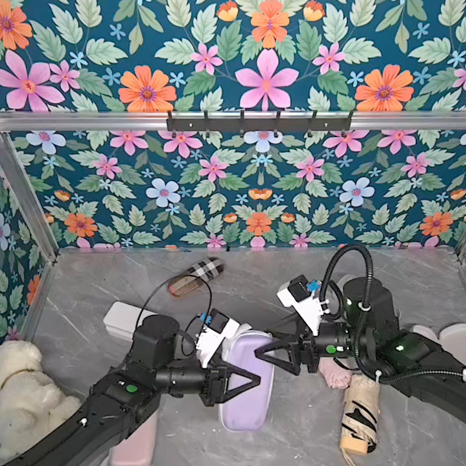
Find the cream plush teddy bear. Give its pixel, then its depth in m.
(29, 407), 0.827 m
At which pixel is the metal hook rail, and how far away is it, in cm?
(205, 124), 93.6 cm
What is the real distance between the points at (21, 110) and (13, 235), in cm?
30.6
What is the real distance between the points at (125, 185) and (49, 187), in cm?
19.6
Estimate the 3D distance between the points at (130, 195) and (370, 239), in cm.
68.2
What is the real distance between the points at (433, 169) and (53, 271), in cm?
104.9
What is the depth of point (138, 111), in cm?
94.8
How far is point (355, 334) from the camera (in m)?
0.67
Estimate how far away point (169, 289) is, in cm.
112.2
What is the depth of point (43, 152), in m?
1.03
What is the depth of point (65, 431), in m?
0.52
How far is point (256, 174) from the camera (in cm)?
108.6
